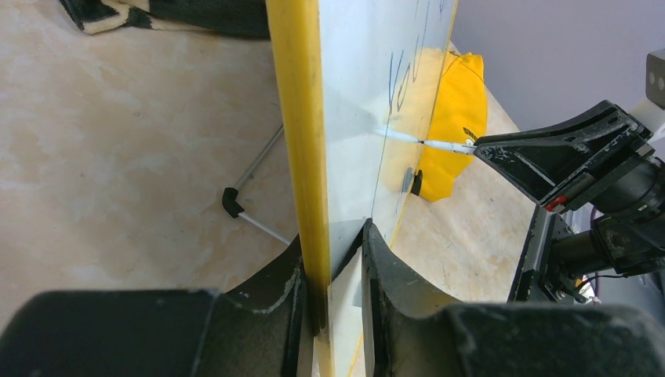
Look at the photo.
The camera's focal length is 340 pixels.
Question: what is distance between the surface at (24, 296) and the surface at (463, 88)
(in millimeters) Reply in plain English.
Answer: Roughly 516mm.

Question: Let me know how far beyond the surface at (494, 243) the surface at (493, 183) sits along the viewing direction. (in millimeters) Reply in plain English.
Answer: Looks like 77mm.

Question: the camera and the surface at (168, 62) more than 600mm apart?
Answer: No.

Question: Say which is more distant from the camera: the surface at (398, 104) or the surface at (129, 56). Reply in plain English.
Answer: That would be the surface at (129, 56).

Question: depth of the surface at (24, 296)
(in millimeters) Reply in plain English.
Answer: That's 184mm.

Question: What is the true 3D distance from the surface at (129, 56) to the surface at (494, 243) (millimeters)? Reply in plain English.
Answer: It's about 475mm.

